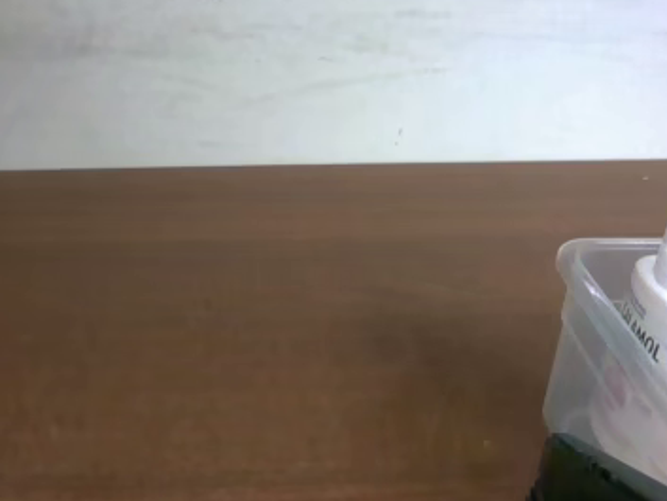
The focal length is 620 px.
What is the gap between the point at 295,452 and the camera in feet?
1.04

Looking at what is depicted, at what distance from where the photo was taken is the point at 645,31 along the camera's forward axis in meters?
0.61

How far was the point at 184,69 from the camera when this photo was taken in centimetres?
56.9

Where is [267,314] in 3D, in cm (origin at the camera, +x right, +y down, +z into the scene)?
(-4.6, 4.4, 41.8)

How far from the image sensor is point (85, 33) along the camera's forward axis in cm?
54.1

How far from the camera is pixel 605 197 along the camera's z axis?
60.1cm

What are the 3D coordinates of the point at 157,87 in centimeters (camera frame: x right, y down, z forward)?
(-17.0, -15.7, 57.5)

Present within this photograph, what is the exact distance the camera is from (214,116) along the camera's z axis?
23.48 inches

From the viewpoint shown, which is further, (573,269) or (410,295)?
(410,295)

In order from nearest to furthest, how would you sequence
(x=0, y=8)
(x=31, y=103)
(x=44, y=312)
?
1. (x=44, y=312)
2. (x=0, y=8)
3. (x=31, y=103)

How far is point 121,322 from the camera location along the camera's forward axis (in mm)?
400

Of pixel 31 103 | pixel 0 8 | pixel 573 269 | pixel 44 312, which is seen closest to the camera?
pixel 573 269

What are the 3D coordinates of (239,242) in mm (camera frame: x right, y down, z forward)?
(-79, -6, 498)

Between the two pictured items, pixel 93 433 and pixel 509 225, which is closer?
pixel 93 433

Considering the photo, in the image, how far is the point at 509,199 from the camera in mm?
590

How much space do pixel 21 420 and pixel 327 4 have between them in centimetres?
43.0

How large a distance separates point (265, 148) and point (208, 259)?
18.7 cm

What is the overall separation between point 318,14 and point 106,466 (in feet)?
1.41

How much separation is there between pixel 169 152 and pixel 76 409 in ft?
1.11

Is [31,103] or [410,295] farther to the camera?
[31,103]

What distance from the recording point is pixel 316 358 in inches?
15.07

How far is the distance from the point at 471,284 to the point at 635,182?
0.27m

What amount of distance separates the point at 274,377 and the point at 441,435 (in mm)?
99
